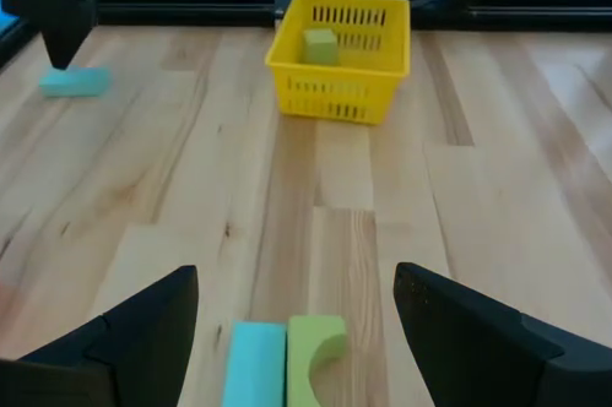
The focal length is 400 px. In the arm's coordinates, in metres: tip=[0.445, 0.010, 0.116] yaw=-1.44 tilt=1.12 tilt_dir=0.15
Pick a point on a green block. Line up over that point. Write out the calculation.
Green block: pixel (299, 369)
Spot straight below the gripper: (288, 402)
Gap right in the image ≈ 0.006 m
Gap up in the image ≈ 0.014 m
Image right, in the arm's axes = (cos(yaw), sin(yaw)) = (cos(-1.44), sin(-1.44)) = (0.130, -0.991)
Image up, in the arm's axes = (-sin(yaw), cos(yaw)) = (0.991, 0.130)
Move = gap right * image right + gap up * image up = 0.006 * (0.130, -0.991) + 0.014 * (0.991, 0.130) = (0.015, -0.004) m
New position = tip + move = (0.445, 0.010) + (0.015, -0.004) = (0.460, 0.006) m
Length of the move = sqrt(0.015^2 + (-0.004)^2) = 0.016 m
Lined up to begin with (within 0.02 m)? 0.016 < 0.02, so yes
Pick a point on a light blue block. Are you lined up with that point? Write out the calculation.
Light blue block: pixel (253, 375)
Spot straight below the gripper: (288, 402)
Gap right in the image ≈ -0.017 m
Gap up in the image ≈ 0.017 m
Image right, in the arm's axes = (cos(yaw), sin(yaw)) = (cos(-1.44), sin(-1.44)) = (0.130, -0.991)
Image up, in the arm's axes = (-sin(yaw), cos(yaw)) = (0.991, 0.130)
Move = gap right * image right + gap up * image up = -0.017 * (0.130, -0.991) + 0.017 * (0.991, 0.130) = (0.015, 0.019) m
New position = tip + move = (0.445, 0.010) + (0.015, 0.019) = (0.460, 0.029) m
Length of the move = sqrt(0.015^2 + 0.019^2) = 0.024 m
Lined up (within 0.02 m)? 0.024 >= 0.02, so no
